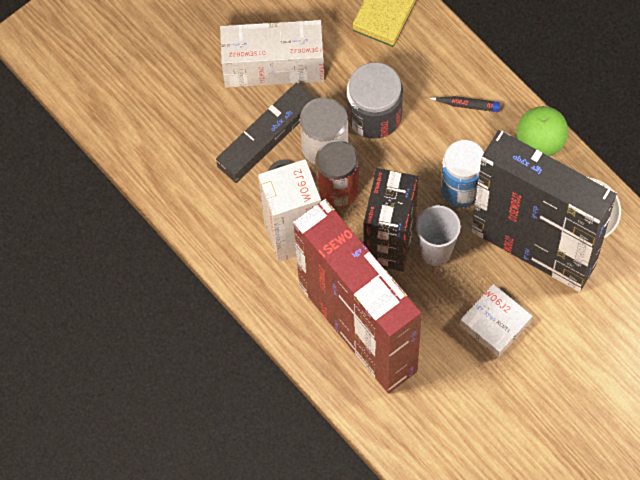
**Please tell me the depth of the marker seen at (469, 103) as seen from the camera. Use m. Use a full sentence.**
The picture puts the marker seen at (469, 103) at a depth of 3.39 m.

**How far does the camera sit from the box seen at (541, 210) (m)? Use a full sentence.**
From where the picture was taken, the box seen at (541, 210) is about 3.09 m away.

**distance camera pixel (85, 370)
Use m. Use a full sentence.**
As far as I can tell, pixel (85, 370) is 4.22 m from the camera.

**Please report the distance between the lens and pixel (285, 100). Use m. Use a full sentence.**
The depth of pixel (285, 100) is 3.38 m.

**Compute the depth of pixel (407, 79) in camera coordinates. Use m. Use a full sentence.**
The distance between the lens and pixel (407, 79) is 3.43 m.

**Is it pixel (539, 244) or pixel (263, 439) that's closer to the camera? Use a full sentence.**
Out of pixel (539, 244) and pixel (263, 439), closest to the camera is pixel (539, 244).

**What is the direct line distance between pixel (539, 244) and the box seen at (541, 210) (m)? Use a full sentence.**
The box seen at (541, 210) lies at a distance from pixel (539, 244) of about 0.13 m.

